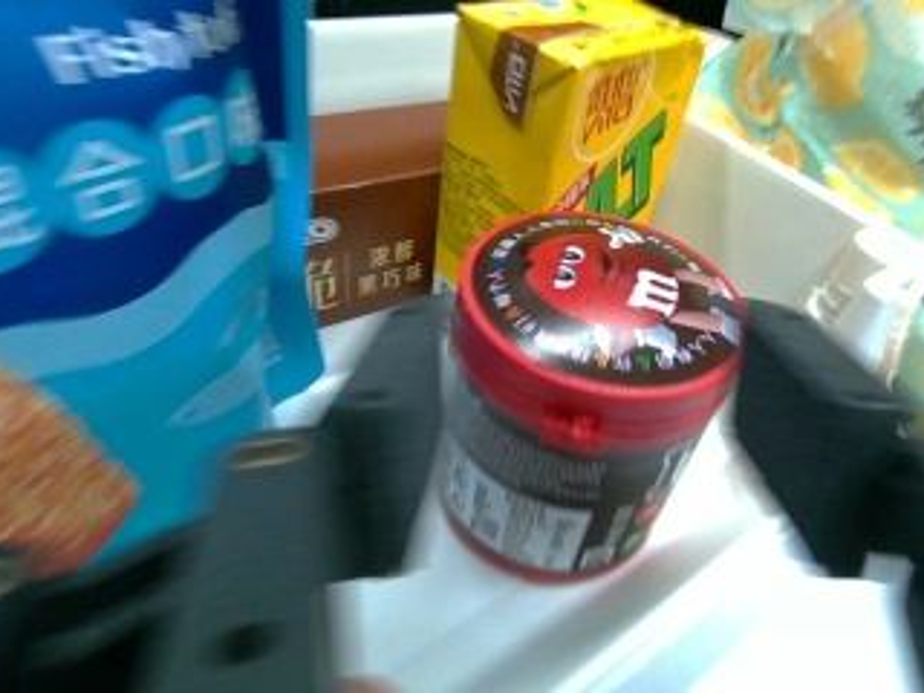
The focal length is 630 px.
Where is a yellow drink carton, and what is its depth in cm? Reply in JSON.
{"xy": [576, 70], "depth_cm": 14.7}
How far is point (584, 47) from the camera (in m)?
0.151
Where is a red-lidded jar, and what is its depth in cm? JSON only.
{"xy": [596, 327], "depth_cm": 9.4}
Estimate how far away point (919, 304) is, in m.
0.179
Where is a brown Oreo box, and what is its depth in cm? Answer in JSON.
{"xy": [371, 235], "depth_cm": 20.3}
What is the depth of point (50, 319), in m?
0.094
